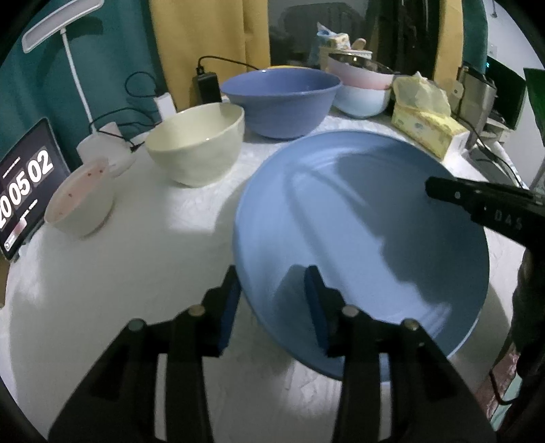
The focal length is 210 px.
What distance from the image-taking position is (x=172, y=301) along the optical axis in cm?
14.4

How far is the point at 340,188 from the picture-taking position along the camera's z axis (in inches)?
6.68

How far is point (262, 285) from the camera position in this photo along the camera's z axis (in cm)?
11.7

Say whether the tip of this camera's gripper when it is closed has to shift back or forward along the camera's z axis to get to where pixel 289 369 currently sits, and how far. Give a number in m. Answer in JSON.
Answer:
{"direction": "back", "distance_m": 0.021}

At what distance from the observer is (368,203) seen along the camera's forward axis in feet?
0.534

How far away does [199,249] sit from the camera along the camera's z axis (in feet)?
0.574

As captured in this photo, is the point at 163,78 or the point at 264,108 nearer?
the point at 264,108

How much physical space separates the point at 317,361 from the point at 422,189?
16.8cm

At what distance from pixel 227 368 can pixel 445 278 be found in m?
0.174

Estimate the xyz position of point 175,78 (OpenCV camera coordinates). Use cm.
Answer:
(-17.7, -26.3, 29.3)

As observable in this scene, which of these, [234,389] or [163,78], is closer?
[234,389]

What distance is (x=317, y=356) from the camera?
8.6cm

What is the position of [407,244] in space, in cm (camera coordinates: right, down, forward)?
(10.9, 2.0, 14.1)

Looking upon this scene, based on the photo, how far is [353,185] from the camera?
17.0cm

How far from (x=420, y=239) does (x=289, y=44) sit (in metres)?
0.746

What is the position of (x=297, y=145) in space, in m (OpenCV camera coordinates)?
(0.022, -0.062, 0.164)

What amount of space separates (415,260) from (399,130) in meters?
0.259

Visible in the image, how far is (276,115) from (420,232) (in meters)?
0.192

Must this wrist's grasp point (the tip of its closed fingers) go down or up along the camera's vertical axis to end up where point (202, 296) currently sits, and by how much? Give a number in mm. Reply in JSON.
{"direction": "down", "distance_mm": 23}

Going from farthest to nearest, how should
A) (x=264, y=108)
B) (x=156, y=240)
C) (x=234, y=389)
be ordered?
(x=264, y=108) → (x=156, y=240) → (x=234, y=389)

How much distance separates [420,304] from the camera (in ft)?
0.360

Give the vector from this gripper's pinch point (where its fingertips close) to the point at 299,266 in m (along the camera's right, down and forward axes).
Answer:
(0.019, -0.005, 0.002)

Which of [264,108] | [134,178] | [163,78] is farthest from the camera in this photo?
[163,78]

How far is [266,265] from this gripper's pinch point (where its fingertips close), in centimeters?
0.9

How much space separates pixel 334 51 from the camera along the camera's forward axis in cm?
32.1

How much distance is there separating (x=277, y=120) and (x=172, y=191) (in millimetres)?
150

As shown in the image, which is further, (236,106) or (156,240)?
(236,106)
